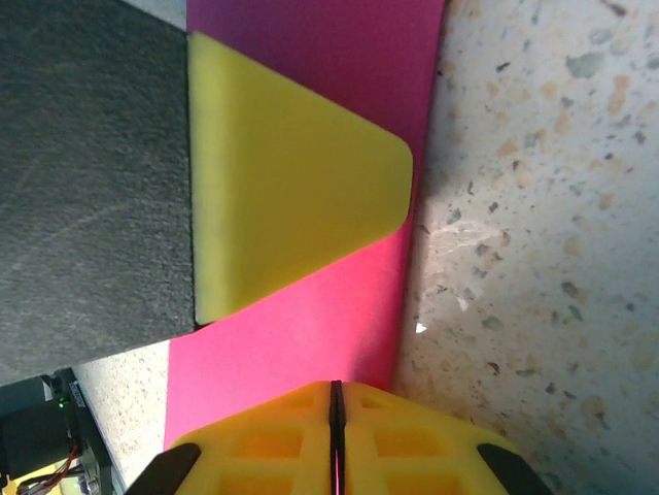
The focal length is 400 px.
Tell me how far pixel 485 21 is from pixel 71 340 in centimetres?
7.9

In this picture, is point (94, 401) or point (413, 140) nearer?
point (413, 140)

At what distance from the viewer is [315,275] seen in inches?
3.78

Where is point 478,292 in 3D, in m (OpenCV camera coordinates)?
(0.027, 0.007, 0.074)

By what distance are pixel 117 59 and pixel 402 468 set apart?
62mm

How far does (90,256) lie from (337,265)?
0.173 ft

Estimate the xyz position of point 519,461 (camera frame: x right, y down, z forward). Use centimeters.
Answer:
(2.7, 3.0, 5.7)

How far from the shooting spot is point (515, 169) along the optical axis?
0.066 metres

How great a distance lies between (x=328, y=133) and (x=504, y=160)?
0.104 feet

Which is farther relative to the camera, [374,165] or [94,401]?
[94,401]

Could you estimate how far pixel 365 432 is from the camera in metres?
0.066

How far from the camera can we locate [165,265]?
0.050 meters

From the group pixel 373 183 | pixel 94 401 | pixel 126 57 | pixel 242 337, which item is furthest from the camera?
pixel 94 401

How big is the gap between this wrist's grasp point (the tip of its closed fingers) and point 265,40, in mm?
90

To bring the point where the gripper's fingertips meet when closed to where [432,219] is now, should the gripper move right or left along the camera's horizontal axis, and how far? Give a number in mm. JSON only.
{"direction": "right", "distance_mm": 19}

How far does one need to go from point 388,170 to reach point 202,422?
0.127 metres

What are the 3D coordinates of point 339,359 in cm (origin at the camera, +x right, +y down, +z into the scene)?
(0.2, 2.5, 9.5)

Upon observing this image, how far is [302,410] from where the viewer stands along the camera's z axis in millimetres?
74

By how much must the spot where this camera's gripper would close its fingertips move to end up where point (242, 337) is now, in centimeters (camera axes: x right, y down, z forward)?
(-2.8, -0.8, 3.0)

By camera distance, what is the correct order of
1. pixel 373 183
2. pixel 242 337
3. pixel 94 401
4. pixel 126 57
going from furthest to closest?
pixel 94 401, pixel 242 337, pixel 373 183, pixel 126 57

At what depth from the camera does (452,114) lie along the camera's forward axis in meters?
0.073

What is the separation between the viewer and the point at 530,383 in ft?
0.227

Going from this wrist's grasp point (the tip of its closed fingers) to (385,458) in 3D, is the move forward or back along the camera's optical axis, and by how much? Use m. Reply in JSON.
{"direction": "back", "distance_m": 0.035}

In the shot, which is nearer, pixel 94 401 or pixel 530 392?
pixel 530 392

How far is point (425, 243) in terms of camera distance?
81mm

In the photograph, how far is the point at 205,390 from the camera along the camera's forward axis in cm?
14.3

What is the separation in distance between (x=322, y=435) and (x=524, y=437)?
37 mm
